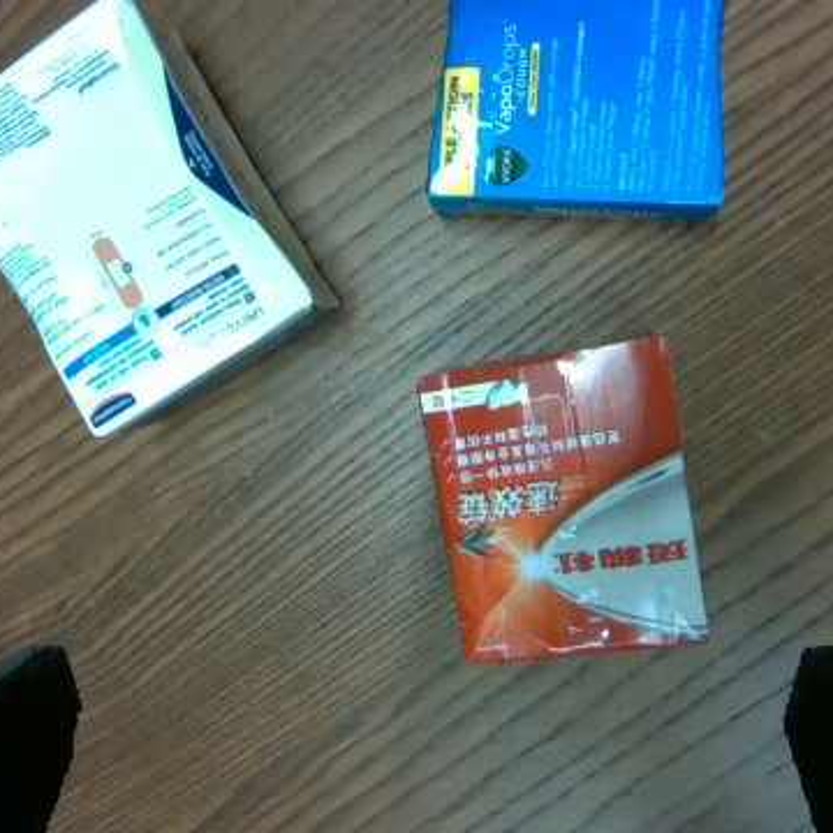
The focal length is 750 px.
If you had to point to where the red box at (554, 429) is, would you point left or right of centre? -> right
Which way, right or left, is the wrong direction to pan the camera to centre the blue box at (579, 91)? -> left
